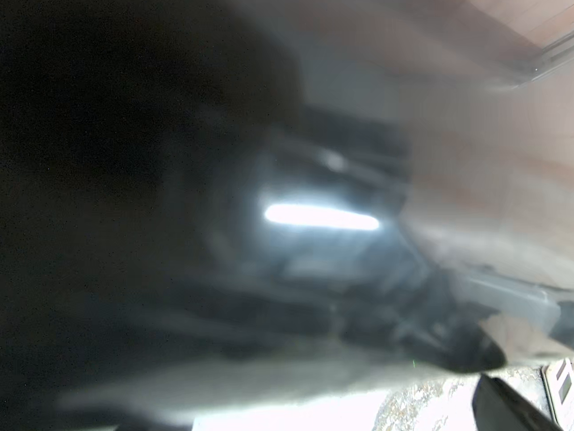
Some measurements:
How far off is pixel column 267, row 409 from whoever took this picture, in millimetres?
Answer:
It's 198 millimetres away.
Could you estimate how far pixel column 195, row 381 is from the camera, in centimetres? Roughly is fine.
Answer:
11 centimetres, roughly.
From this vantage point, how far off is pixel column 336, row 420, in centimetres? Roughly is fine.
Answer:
The depth is 22 centimetres.
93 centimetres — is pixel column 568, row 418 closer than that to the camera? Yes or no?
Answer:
Yes.
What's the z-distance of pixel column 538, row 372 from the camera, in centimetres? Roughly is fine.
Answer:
38 centimetres, roughly.
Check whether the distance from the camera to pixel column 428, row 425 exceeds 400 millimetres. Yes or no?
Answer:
No.
